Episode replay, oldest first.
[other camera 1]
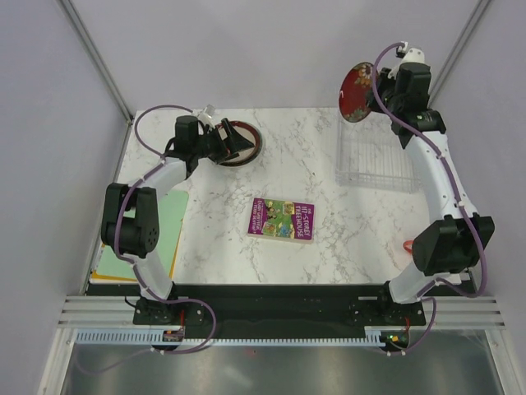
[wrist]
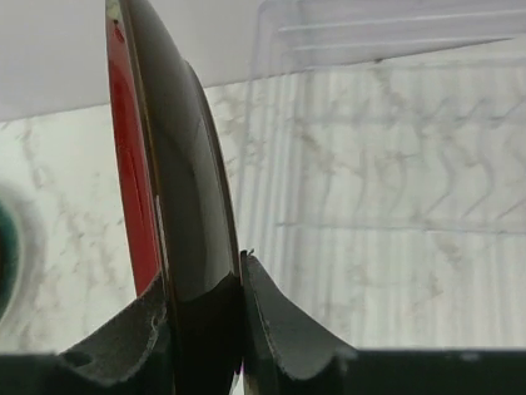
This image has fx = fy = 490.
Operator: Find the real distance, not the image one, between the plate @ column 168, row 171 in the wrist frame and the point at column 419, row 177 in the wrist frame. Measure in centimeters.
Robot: ~40.2 cm
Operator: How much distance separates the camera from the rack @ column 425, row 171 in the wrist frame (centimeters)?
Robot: ~48.0 cm
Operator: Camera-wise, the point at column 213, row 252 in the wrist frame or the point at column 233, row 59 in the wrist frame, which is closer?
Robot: the point at column 213, row 252 in the wrist frame
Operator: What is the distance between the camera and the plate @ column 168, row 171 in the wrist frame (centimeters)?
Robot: ~11.5 cm
